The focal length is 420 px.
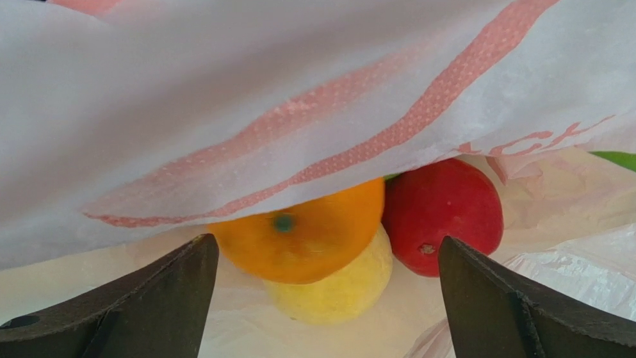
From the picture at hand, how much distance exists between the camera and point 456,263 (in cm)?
12.7

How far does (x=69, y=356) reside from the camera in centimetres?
6.6

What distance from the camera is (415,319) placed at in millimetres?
305

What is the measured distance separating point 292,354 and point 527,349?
0.762 feet

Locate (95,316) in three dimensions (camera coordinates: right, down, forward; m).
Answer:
(-0.041, 0.026, 0.077)

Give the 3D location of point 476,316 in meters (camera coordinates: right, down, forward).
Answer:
(0.043, 0.037, 0.110)

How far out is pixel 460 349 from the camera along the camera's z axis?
123 mm

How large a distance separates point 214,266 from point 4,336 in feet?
0.28

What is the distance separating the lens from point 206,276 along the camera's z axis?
0.451ft

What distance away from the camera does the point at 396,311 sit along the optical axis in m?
0.30

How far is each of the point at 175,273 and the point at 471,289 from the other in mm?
81

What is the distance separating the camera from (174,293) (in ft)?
0.36

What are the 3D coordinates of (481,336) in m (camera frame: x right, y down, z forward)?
(0.043, 0.041, 0.105)

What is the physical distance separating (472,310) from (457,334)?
18mm

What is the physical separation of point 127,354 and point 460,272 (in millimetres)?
92

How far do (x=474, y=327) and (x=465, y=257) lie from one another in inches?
0.80

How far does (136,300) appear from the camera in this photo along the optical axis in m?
0.09

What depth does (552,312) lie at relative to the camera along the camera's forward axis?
0.262 feet
